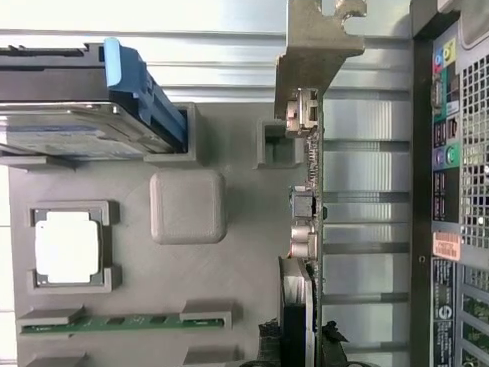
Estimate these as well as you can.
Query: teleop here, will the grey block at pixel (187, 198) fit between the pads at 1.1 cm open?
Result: No.
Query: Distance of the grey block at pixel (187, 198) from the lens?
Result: Roughly 15.3 cm.
